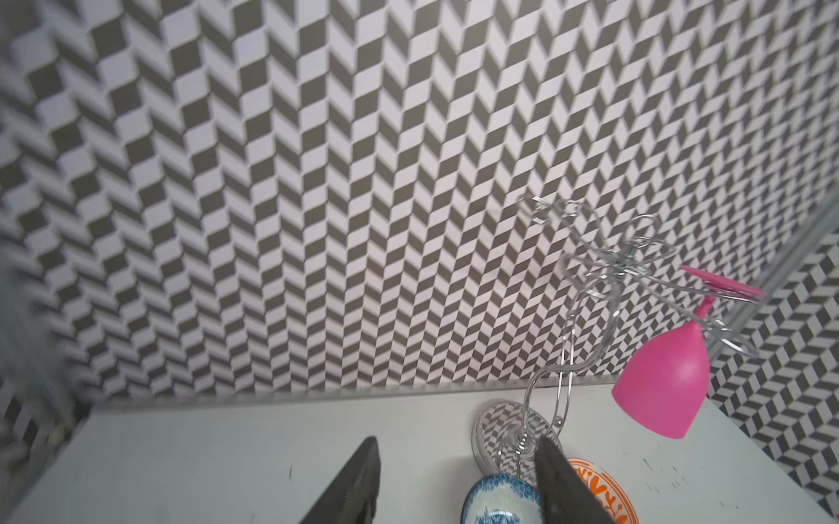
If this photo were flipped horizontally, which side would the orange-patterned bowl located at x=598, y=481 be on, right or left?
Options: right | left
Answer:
left
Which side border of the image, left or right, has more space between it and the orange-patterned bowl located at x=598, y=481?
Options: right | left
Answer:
left
